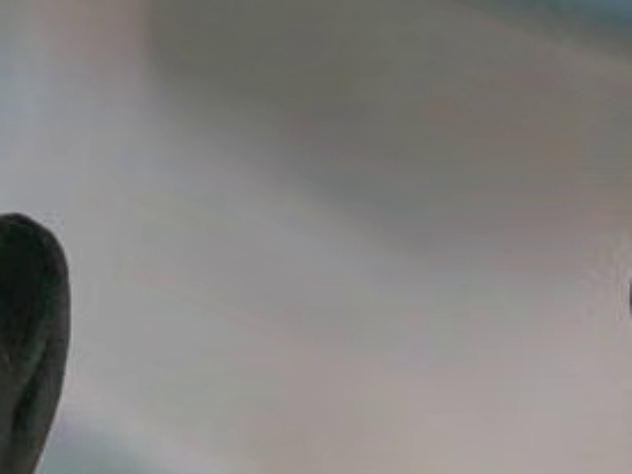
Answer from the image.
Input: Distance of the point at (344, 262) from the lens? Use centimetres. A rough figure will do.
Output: 18 cm
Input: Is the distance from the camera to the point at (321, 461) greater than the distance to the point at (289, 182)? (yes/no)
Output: yes
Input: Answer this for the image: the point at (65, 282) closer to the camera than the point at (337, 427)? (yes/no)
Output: yes
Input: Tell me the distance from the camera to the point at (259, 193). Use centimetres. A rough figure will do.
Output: 18 cm
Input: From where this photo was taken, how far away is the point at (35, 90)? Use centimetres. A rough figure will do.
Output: 20 cm
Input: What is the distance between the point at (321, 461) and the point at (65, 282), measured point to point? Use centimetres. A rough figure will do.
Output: 12 cm
